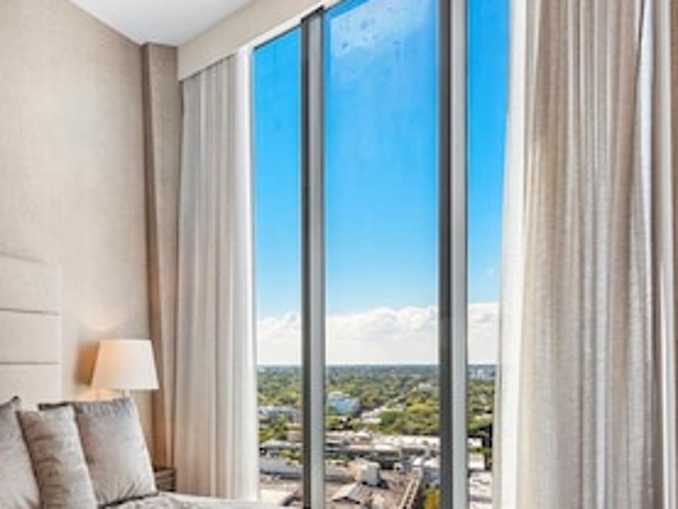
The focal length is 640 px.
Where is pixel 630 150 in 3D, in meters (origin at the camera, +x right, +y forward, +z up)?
(1.03, 2.71, 0.35)

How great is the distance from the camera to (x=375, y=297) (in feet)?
12.1

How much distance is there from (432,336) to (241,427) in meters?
1.37

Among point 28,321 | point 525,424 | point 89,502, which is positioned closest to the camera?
point 89,502

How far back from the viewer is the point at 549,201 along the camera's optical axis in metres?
2.85

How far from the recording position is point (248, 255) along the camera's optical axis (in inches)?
162

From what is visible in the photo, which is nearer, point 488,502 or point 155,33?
point 488,502

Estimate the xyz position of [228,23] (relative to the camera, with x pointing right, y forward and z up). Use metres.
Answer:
(-0.75, 4.30, 1.45)

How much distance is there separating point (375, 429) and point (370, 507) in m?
0.45

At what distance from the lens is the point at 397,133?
3.75m

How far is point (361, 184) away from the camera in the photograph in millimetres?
3866

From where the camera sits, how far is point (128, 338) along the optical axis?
4.12 metres

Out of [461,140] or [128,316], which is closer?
[461,140]

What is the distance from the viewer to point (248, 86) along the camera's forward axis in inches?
169

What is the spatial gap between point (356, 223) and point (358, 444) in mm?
1279

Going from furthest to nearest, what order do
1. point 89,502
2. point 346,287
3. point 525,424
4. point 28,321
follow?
point 346,287
point 28,321
point 525,424
point 89,502

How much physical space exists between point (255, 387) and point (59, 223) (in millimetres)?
1589

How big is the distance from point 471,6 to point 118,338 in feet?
9.00

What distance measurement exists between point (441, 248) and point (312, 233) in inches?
35.0

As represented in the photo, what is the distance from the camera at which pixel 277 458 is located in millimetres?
3915

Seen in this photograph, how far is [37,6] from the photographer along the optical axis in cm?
370

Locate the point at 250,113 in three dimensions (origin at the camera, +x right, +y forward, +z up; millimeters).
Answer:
(-608, 4264, 879)

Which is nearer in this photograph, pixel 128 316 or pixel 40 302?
pixel 40 302
